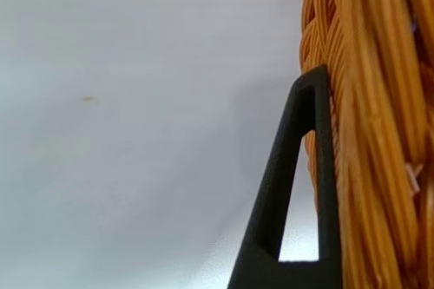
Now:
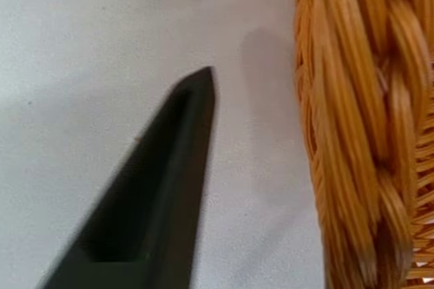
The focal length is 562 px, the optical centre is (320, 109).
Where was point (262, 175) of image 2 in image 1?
[165, 137]
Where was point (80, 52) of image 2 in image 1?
[52, 28]
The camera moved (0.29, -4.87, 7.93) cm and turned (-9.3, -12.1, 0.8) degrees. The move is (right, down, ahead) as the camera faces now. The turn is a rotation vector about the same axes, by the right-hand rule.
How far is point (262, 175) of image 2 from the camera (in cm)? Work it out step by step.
Same point in image 1: (165, 137)
Lens distortion: small
With the camera's turn undone = (165, 137) rotated by (9.3, 12.1, -0.8) degrees = (287, 47)
Shift in y = 47 - 175 = -128 px
Pixels from centre = 47 - 109 = -62 px
Depth = (focal length · move down - pixels from centre · move ahead) / shift = (562 · (-4.87) - (-62) · 7.93) / (-128) = (-2736.94 - (-491.66)) / (-128) = -2245.28 / (-128) = 17.5 cm
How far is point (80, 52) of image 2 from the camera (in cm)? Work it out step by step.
Same point in image 1: (52, 28)
Lens distortion: small
With the camera's turn undone = (52, 28) rotated by (9.3, 12.1, -0.8) degrees = (178, -56)
Shift in y = -56 - 52 = -108 px
Pixels from centre = -56 - 109 = -165 px
Depth = (focal length · move down - pixels from centre · move ahead) / shift = (562 · (-4.87) - (-165) · 7.93) / (-108) = (-2736.94 - (-1308.45)) / (-108) = -1428.49 / (-108) = 13.2 cm
